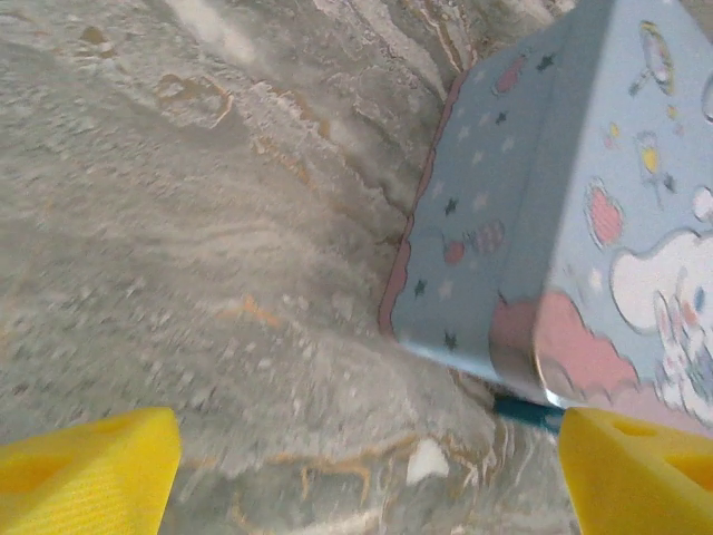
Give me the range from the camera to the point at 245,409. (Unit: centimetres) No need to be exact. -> 14 centimetres
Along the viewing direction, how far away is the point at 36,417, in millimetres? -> 116 millimetres
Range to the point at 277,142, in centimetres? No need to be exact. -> 15 centimetres
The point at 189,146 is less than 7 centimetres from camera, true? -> no
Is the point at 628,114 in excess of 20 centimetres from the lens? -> no
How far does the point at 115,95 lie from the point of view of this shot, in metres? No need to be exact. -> 0.13 metres
